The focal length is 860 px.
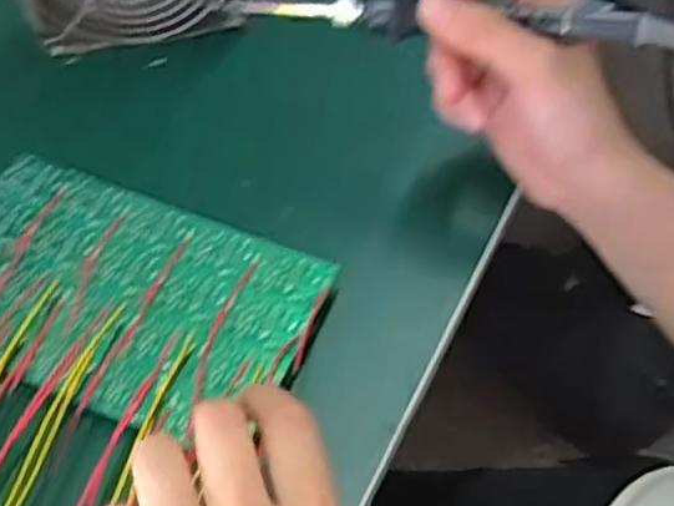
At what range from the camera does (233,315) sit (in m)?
0.38

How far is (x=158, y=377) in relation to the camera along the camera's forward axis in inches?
14.24

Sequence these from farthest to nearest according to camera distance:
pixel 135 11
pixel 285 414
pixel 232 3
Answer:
pixel 135 11 > pixel 232 3 > pixel 285 414

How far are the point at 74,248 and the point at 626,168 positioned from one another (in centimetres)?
25.0

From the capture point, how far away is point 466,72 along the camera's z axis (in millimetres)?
372

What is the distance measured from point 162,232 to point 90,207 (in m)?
0.04

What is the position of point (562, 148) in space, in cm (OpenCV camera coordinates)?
(9.6, -4.4, 36.8)

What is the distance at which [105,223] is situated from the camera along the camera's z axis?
40.8 cm

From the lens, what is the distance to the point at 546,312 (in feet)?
3.36

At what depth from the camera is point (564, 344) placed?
104.6cm

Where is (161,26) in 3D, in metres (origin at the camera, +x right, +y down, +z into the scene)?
(-0.100, -0.129, 0.489)

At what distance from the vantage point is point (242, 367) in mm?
367

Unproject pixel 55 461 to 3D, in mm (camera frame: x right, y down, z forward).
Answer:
(-115, 85, 350)

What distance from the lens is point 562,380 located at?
3.508ft

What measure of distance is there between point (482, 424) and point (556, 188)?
74.2 centimetres

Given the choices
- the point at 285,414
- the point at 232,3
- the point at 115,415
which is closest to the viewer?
the point at 285,414

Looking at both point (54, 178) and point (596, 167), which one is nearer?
point (596, 167)

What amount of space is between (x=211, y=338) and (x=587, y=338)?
0.76 meters

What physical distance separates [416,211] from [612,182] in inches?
4.80

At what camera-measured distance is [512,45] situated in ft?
1.18

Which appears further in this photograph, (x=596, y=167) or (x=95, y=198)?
(x=95, y=198)

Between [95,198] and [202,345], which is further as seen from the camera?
[95,198]
